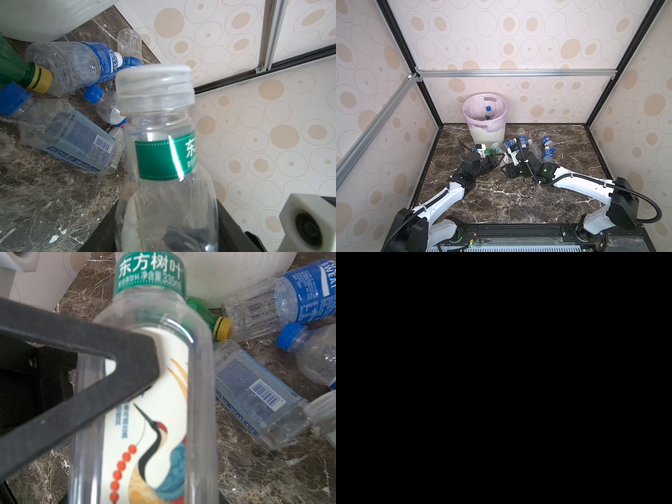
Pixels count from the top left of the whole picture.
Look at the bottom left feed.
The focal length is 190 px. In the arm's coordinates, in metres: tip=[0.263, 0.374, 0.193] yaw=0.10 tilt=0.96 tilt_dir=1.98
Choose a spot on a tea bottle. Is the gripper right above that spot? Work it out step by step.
Tea bottle: at (154, 397)
Going straight down, the gripper lands at: (141, 490)
Offset right in the picture: about 0.021 m
Offset up in the picture: about 0.030 m
Picture right, in the arm's axes = (cos(yaw), sin(yaw)) = (cos(0.10), sin(0.10)) = (0.995, 0.100)
Picture up, in the arm's axes = (-sin(yaw), cos(yaw)) = (-0.100, 0.995)
Move = offset right * picture right + offset up * picture up = 0.021 * (0.995, 0.100) + 0.030 * (-0.100, 0.995) = (0.018, 0.032) m
Goal = tip + move = (0.263, 0.374) + (0.018, 0.032) = (0.281, 0.406) m
Length of the move = sqrt(0.018^2 + 0.032^2) = 0.037 m
Lined up (within 0.02 m)? 0.037 >= 0.02, so no
